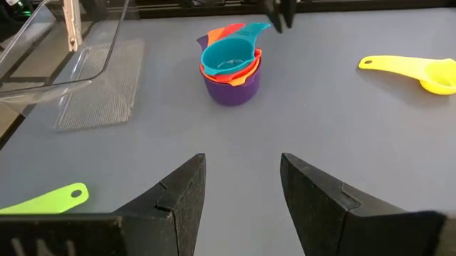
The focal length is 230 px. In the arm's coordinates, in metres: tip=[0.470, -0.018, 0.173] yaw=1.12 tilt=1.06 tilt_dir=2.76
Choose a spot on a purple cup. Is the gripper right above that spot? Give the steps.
Purple cup: at (230, 95)
Spot straight below the gripper: (255, 248)
Gap right in the image ≈ -0.020 m
Gap up in the image ≈ 0.181 m
Image right, in the arm's axes = (cos(yaw), sin(yaw)) = (cos(1.12), sin(1.12)) = (0.436, 0.900)
Image up, in the arm's axes = (-sin(yaw), cos(yaw)) = (-0.900, 0.436)
Move = gap right × image right + gap up × image up = -0.020 × (0.436, 0.900) + 0.181 × (-0.900, 0.436) = (-0.172, 0.061) m
Goal = tip + move = (0.470, -0.018) + (-0.172, 0.061) = (0.298, 0.043) m
Length of the move = √((-0.172)² + 0.061²) = 0.182 m
Lined up (within 0.02 m)? 0.182 ≥ 0.02, so no
